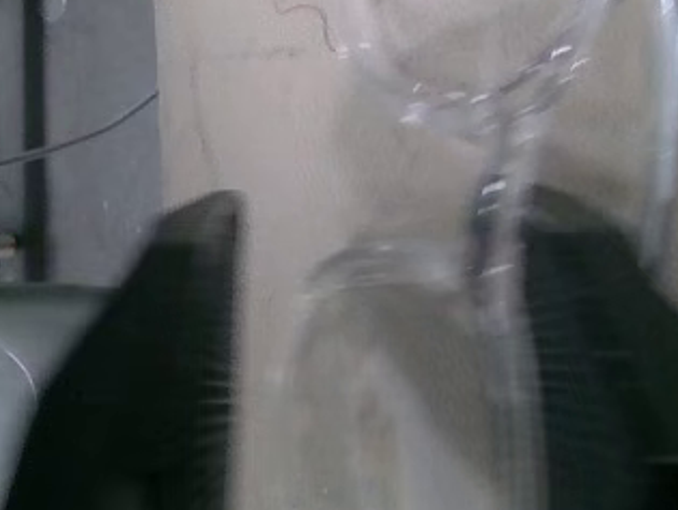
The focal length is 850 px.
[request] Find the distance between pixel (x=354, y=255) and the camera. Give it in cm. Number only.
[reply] 12.0
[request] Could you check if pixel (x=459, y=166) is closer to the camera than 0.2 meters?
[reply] Yes
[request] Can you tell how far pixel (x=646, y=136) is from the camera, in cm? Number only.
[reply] 10.2
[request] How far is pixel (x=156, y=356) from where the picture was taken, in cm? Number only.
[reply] 7.3
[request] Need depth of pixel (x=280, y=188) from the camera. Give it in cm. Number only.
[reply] 12.5
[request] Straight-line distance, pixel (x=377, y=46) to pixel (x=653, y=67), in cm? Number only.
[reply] 3.6
